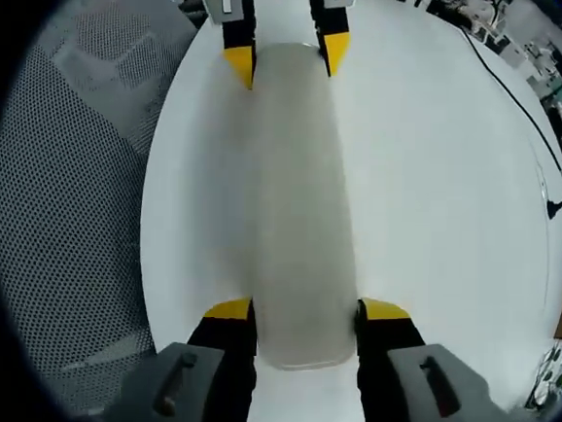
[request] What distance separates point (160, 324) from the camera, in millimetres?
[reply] approximately 121 mm
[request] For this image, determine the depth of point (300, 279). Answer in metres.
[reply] approximately 0.094 m
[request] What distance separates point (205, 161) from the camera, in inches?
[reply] approximately 5.7 in
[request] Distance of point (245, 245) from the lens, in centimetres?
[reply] approximately 13.2 cm
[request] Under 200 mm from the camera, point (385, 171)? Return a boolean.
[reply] true
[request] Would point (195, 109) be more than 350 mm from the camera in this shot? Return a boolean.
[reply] false
